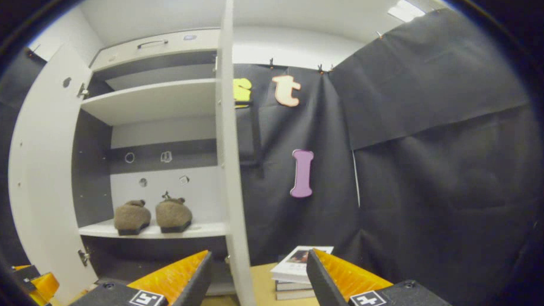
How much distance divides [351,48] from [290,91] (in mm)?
1060

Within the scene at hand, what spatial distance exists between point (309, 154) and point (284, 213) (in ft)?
1.292

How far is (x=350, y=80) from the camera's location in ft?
3.397

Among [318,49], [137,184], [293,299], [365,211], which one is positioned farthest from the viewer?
[318,49]

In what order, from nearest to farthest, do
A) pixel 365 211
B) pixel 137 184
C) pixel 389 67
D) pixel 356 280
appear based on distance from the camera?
pixel 356 280 → pixel 137 184 → pixel 389 67 → pixel 365 211

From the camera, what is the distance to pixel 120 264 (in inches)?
15.31

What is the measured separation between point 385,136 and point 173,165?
3.266ft

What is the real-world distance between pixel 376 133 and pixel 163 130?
1020mm

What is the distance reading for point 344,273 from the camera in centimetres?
9.0

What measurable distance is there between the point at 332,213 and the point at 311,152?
0.419 m

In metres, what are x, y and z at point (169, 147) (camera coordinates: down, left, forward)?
(-0.037, 0.396, 0.657)

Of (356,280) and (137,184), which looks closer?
(356,280)

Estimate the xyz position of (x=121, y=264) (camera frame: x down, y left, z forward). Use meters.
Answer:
(0.426, 0.536, 0.392)

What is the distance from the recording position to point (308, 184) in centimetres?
100.2

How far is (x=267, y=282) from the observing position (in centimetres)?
65.1

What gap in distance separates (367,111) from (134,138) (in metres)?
1.151

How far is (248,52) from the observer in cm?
119.8

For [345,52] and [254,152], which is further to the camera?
[345,52]

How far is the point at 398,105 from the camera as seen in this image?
760 mm

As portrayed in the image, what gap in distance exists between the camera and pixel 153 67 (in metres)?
0.510

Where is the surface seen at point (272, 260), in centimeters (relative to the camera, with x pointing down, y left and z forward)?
(65.2, -1.2, 87.1)

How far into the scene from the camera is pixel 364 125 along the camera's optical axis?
976 mm
